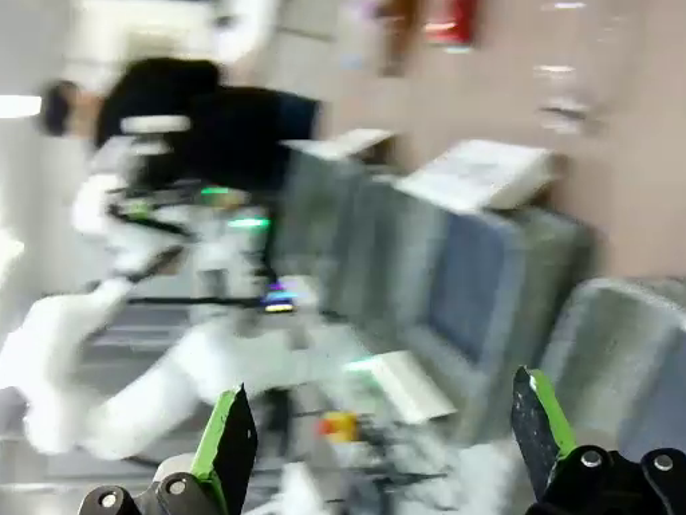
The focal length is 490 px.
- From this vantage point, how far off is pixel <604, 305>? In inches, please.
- 12.0 inches
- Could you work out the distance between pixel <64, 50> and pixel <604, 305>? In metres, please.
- 5.581 metres
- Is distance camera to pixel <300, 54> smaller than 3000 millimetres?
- Yes
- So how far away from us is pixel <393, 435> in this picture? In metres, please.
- 0.946 metres
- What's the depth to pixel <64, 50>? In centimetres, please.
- 431.5 centimetres
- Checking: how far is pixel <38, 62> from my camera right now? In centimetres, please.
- 375.5 centimetres
